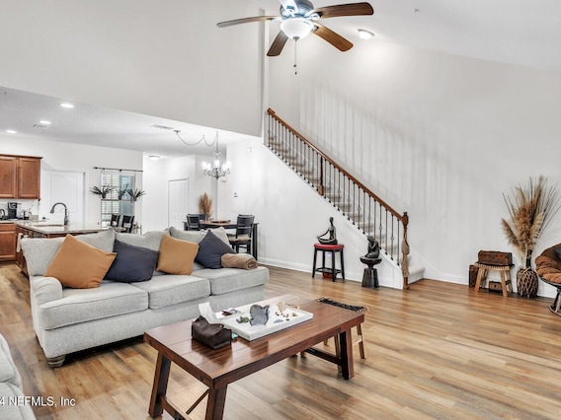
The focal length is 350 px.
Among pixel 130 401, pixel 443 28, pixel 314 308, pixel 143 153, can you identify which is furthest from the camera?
pixel 143 153

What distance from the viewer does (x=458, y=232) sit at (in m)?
5.79

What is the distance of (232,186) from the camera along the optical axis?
27.1ft

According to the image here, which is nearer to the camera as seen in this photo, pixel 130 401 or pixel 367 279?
pixel 130 401

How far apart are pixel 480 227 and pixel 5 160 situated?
9479 millimetres

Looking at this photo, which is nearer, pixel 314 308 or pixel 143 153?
pixel 314 308

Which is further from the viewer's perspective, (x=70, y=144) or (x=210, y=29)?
(x=70, y=144)

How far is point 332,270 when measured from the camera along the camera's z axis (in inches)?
230

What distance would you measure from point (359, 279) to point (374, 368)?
328 cm

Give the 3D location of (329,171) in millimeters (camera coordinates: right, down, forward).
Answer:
(1068, -850, 7567)

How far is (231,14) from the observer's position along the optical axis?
660 centimetres

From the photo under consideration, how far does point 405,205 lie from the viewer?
6.41m

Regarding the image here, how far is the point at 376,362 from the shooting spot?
2.85 meters

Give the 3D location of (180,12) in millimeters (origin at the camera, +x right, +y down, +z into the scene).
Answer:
(-1665, -3294, 5814)

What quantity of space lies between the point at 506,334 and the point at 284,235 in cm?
434

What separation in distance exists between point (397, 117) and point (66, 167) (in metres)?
7.82

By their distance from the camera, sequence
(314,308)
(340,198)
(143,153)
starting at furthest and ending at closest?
1. (143,153)
2. (340,198)
3. (314,308)

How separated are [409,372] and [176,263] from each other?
2534mm

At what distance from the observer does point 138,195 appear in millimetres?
10029

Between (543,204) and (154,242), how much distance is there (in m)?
5.36

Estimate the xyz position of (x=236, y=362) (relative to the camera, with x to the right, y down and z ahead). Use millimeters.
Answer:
(-233, 811, 1852)

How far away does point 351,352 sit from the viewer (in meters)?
2.62

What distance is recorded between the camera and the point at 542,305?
450 cm
